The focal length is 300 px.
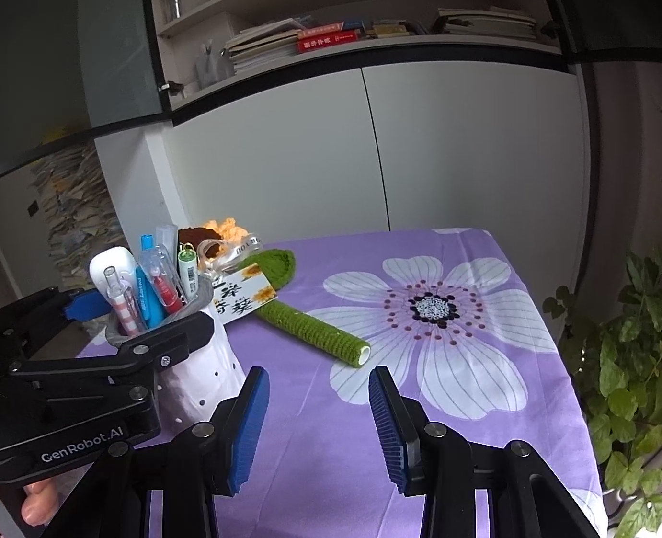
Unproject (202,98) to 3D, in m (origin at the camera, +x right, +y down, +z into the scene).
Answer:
(-0.318, -0.443, 0.610)

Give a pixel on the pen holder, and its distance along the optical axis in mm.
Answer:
[208,377], 147 mm

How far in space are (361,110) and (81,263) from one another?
4.433 ft

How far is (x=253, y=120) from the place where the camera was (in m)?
0.600

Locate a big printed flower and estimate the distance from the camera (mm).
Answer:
(432, 315), 262 mm

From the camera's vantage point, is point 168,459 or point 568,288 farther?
point 568,288

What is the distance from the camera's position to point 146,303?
12.0 cm

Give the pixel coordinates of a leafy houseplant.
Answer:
(644, 377)

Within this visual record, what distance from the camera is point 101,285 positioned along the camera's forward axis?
109mm

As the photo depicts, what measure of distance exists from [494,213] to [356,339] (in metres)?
0.551

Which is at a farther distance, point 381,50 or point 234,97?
point 234,97

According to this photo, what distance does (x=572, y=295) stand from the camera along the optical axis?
42.7 cm

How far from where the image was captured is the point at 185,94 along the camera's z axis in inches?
25.94

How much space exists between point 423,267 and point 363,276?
0.073 meters

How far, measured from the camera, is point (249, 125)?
0.608 metres

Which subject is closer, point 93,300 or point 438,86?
point 93,300

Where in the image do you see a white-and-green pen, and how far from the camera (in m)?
(187, 271), 0.139 m

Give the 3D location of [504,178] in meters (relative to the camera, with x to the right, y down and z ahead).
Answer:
(0.383, -0.209, 0.555)

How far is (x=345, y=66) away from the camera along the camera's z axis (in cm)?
53.0

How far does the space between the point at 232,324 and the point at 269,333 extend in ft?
0.176

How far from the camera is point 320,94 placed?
551 millimetres
